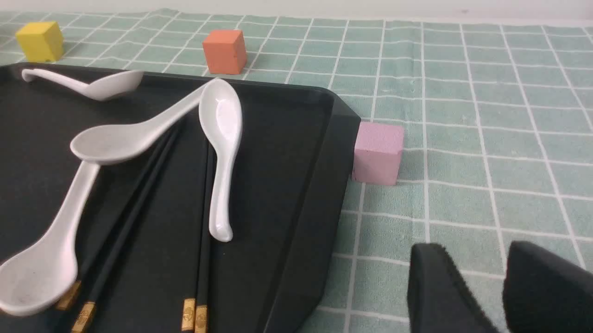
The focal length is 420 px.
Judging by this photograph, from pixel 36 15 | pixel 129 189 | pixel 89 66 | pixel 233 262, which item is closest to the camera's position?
pixel 233 262

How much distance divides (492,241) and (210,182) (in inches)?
8.00

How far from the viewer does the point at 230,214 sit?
30.1 cm

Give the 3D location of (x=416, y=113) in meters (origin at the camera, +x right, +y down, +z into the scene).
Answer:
(0.110, -0.053, 0.388)

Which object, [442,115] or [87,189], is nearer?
[87,189]

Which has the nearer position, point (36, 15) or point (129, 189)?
point (129, 189)

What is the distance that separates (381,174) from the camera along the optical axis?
31.8 centimetres

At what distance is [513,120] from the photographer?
0.37m

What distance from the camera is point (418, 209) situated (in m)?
0.30

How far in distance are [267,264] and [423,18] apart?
416 millimetres

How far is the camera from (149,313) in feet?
0.82

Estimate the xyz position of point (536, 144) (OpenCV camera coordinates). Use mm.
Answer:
(198, -21, 349)

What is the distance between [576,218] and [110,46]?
0.51 meters

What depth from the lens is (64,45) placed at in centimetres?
51.8

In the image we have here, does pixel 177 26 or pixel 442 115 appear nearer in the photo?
pixel 442 115

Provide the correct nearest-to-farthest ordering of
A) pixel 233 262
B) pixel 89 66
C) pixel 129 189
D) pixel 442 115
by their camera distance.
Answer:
pixel 233 262 → pixel 129 189 → pixel 442 115 → pixel 89 66

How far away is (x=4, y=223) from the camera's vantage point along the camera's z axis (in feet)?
1.00

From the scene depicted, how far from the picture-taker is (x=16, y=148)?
365mm

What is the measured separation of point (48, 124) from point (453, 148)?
14.24 inches

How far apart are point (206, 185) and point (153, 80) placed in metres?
0.17

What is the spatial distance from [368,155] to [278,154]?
0.08 metres

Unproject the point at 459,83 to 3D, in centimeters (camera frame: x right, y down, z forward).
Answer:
(16.2, -8.6, 42.1)

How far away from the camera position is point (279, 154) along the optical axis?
347 millimetres
